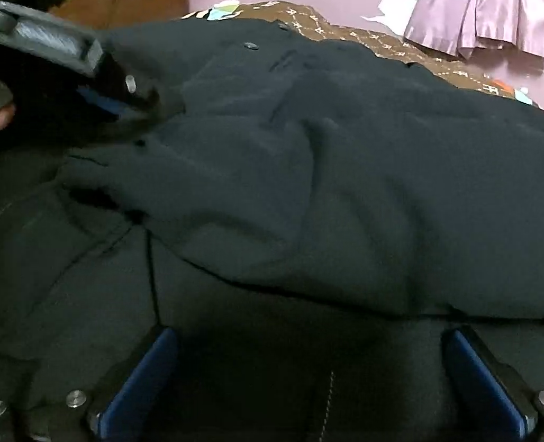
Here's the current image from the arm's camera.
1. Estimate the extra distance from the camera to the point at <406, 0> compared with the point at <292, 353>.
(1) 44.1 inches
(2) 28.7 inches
2
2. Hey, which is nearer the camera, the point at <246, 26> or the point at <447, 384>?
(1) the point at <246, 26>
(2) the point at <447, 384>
2
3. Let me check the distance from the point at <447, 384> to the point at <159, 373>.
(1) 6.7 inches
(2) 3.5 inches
2
